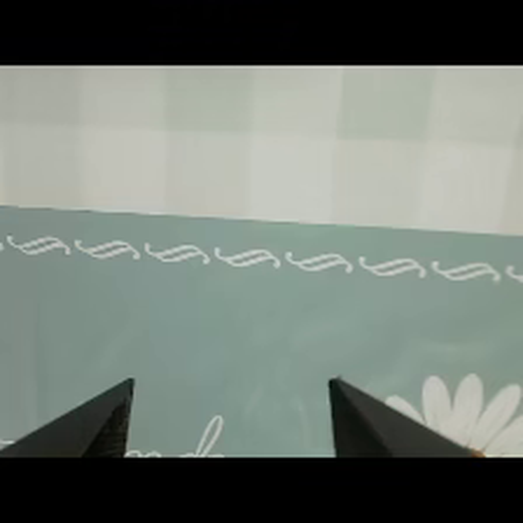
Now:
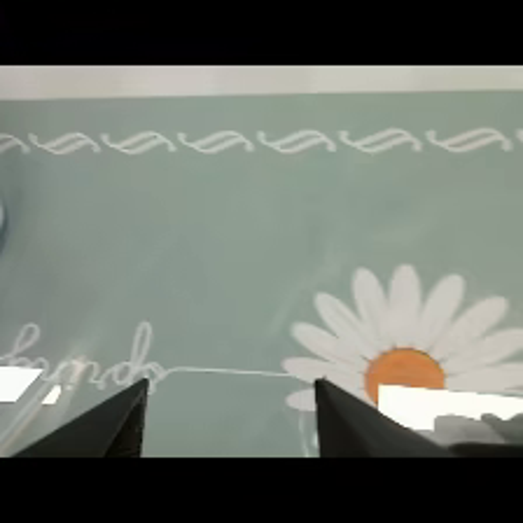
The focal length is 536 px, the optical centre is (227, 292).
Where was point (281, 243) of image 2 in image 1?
[359, 348]
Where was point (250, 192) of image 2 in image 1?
[337, 301]
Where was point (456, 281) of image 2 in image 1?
[515, 390]
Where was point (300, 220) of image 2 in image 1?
[379, 328]
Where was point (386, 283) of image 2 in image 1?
[452, 388]
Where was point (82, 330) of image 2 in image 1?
[152, 420]
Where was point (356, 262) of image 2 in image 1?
[426, 368]
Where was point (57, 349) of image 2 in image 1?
hidden
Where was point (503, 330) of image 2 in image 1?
out of view
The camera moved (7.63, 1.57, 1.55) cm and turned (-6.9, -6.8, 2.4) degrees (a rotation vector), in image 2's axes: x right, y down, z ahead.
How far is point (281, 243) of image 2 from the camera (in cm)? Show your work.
In image 1: (359, 348)
Lens distortion: small
With the camera's turn undone = (359, 348) rotated by (6.9, 6.8, -2.4) degrees = (429, 277)
Disparity in x = 429 − 281 = 148 px
Pixels from centre = 429 − 227 = 202 px
Depth = (focal length × move right − pixels from centre × move ahead) / disparity = (536 × 7.63 − 202 × 1.55) / 148 = (4089.68 − 313.1) / 148 = 3776.58 / 148 = 25.5 cm
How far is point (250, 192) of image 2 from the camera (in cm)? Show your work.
In image 1: (337, 301)
Lens distortion: small
With the camera's turn undone = (337, 301) rotated by (6.9, 6.8, -2.4) degrees = (405, 229)
Disparity in x = 405 − 250 = 155 px
Pixels from centre = 405 − 227 = 178 px
Depth = (focal length × move right − pixels from centre × move ahead) / disparity = (536 × 7.63 − 178 × 1.55) / 155 = (4089.68 − 275.9) / 155 = 3813.78 / 155 = 24.6 cm
